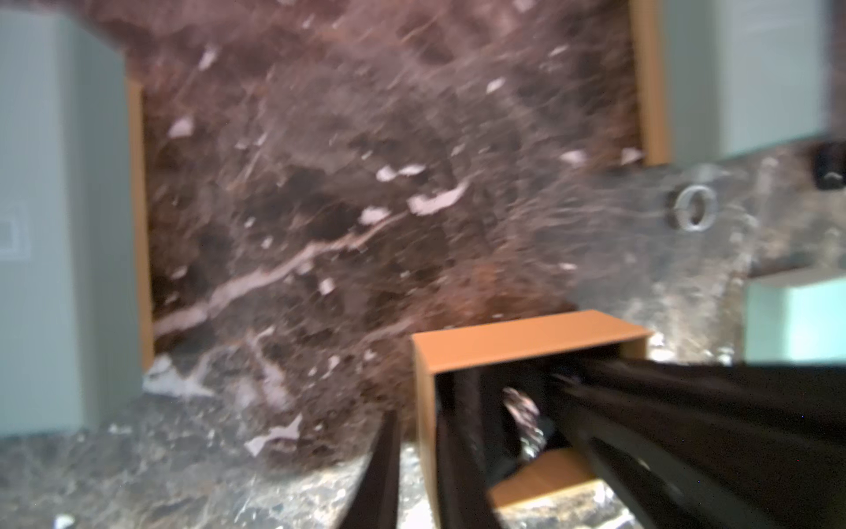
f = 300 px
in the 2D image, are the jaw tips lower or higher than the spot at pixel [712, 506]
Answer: higher
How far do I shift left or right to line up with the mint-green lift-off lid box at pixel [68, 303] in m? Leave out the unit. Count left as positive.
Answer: 0.071
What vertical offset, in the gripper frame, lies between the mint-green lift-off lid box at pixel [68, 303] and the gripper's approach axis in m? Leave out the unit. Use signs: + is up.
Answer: 0.052
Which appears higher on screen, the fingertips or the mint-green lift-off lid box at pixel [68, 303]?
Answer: the mint-green lift-off lid box at pixel [68, 303]
